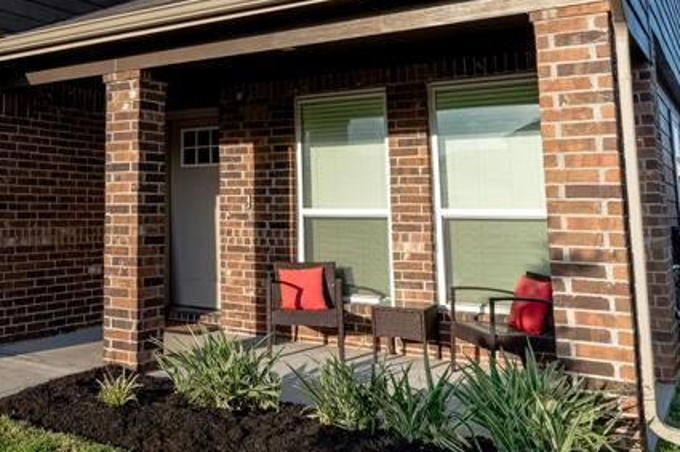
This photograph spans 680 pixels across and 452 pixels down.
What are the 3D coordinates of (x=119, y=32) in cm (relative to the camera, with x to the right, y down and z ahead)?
(-182, -160, 573)

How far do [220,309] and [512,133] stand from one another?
3651 millimetres

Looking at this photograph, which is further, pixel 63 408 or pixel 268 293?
pixel 268 293

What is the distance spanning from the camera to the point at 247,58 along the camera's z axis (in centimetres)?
606

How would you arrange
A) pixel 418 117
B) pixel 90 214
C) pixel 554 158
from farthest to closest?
pixel 90 214, pixel 418 117, pixel 554 158

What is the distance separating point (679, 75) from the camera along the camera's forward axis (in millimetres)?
10220

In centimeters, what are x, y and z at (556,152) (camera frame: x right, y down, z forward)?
(121, -47, 472)

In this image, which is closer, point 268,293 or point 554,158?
point 554,158

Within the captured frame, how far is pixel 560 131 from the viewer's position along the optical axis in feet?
15.5

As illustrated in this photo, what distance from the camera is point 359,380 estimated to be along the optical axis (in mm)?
5674

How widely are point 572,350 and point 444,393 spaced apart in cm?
75

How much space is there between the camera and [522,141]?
6.72m

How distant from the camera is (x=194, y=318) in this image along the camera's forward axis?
8.91 metres

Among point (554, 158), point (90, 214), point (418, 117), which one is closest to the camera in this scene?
point (554, 158)

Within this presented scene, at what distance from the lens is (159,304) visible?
245 inches

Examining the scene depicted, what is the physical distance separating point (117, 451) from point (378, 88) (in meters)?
4.18

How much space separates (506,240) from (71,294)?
15.1ft

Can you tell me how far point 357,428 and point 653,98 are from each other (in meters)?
3.86

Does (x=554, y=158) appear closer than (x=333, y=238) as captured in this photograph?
Yes

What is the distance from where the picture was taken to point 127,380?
5.57 metres

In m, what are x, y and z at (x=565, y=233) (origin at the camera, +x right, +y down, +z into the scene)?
(1.24, 0.01, 4.74)

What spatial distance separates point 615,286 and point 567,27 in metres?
1.49

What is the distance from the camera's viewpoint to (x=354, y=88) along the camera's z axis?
287 inches
